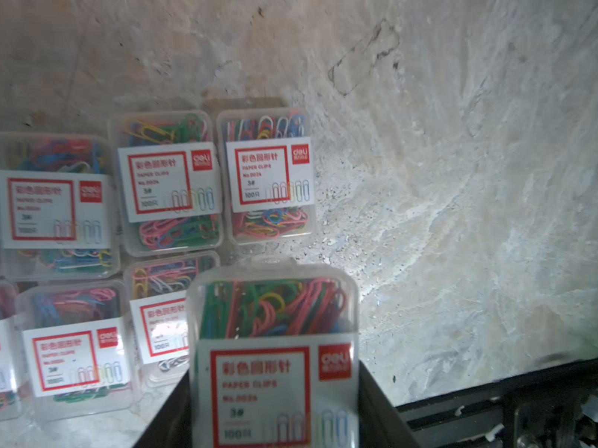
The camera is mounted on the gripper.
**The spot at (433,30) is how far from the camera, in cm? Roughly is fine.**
I'd estimate 19 centimetres.

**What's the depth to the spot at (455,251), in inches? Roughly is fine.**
Estimated at 8 inches.

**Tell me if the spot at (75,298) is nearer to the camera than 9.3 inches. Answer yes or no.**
Yes

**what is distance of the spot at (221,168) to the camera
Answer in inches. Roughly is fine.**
It's 5 inches away.

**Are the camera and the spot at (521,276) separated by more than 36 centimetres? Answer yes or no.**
No

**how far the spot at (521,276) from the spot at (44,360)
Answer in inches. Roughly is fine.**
They're about 14 inches apart.

